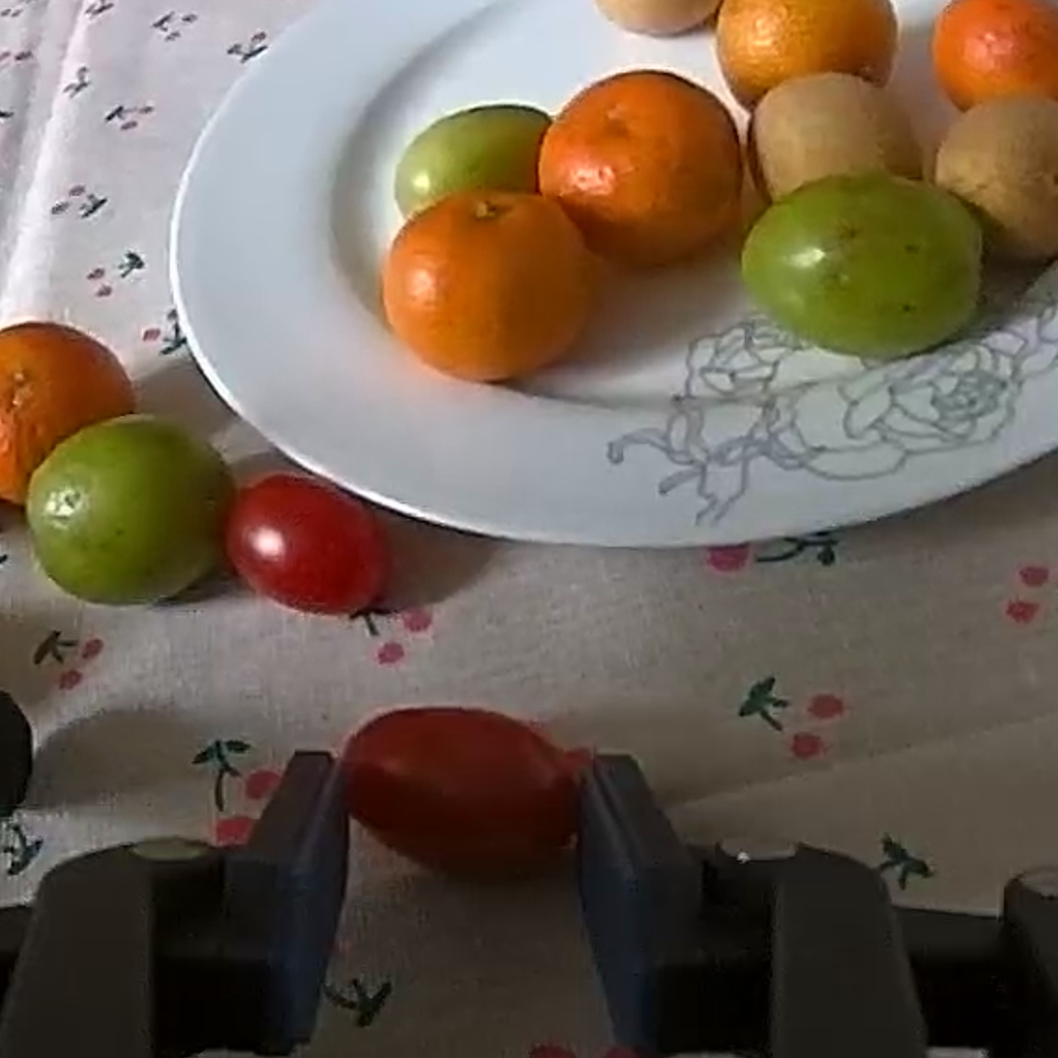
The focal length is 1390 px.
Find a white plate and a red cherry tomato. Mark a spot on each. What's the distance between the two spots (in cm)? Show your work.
White plate: pixel (685, 424), depth ≈ 20.0 cm
Red cherry tomato: pixel (303, 542), depth ≈ 19.8 cm
Gap across the image ≈ 5.8 cm
Depth gap = 20.0 − 19.8 = 0.2 cm
Distance = √(gap across the image² + depth gap²) = √(5.8² + 0.2²) = 5.8 cm
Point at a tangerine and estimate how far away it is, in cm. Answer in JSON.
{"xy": [32, 381], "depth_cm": 22.5}
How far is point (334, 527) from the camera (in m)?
0.199
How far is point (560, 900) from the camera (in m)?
0.164
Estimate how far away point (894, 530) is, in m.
0.187
